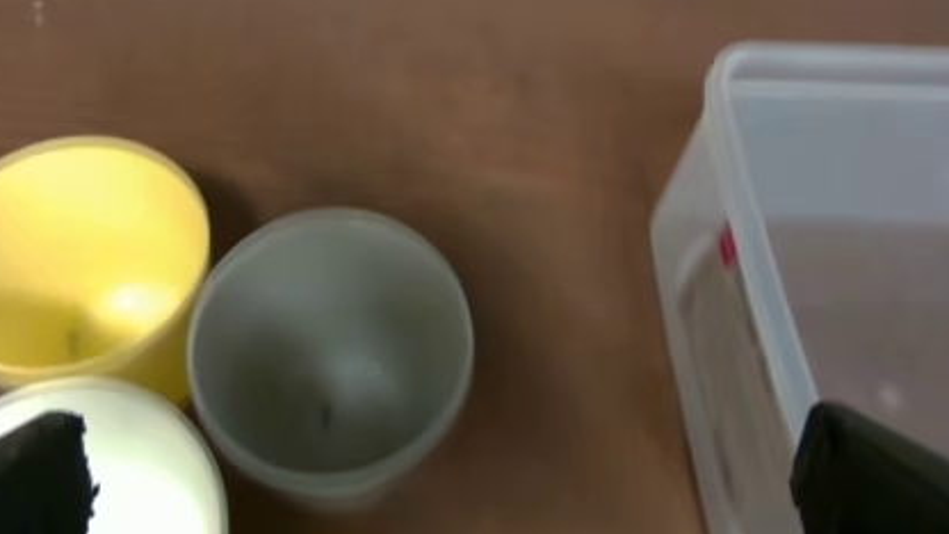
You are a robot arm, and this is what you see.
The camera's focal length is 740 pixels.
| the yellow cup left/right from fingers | left by 12.5 cm |
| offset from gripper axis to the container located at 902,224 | right by 22.0 cm; down by 9.6 cm |
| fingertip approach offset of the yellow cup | 14.8 cm |
